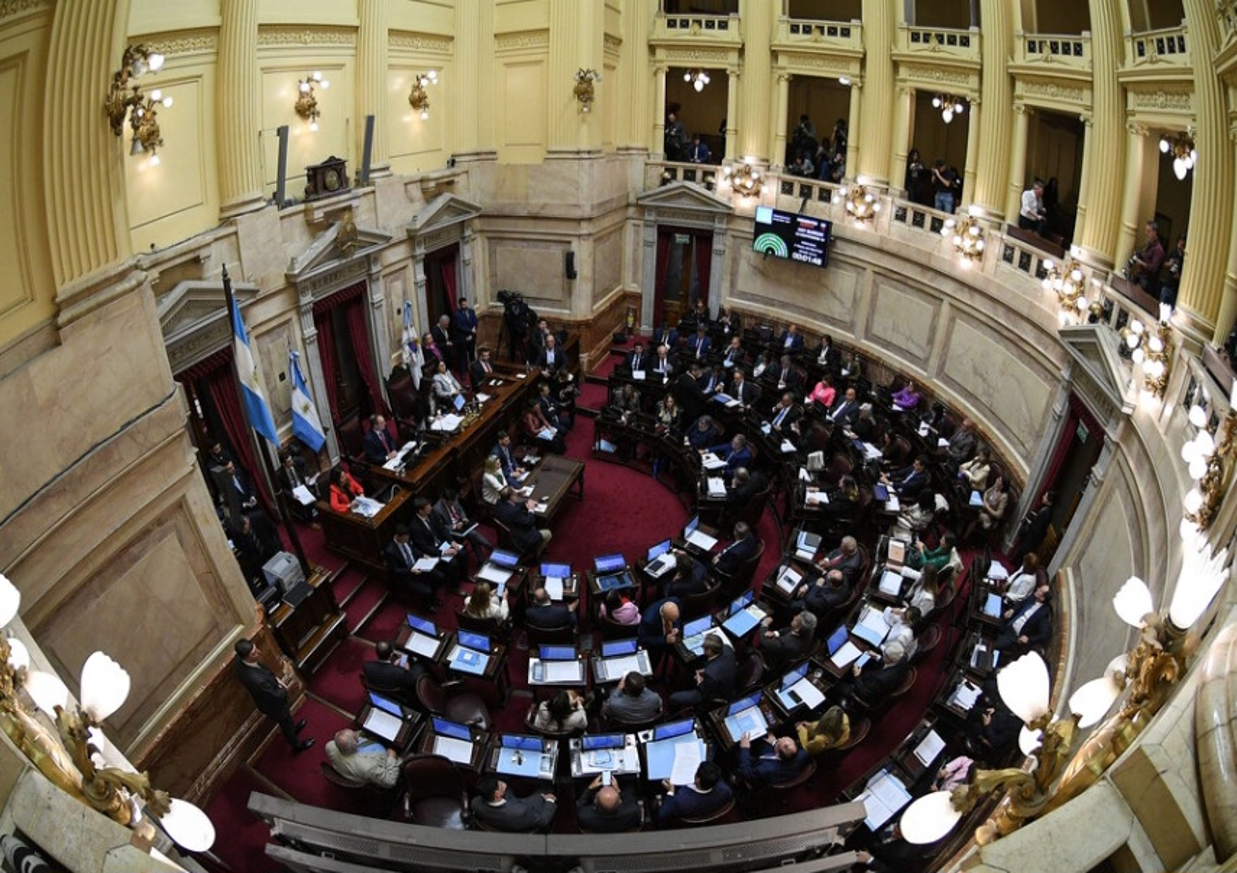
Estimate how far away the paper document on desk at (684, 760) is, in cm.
653.5
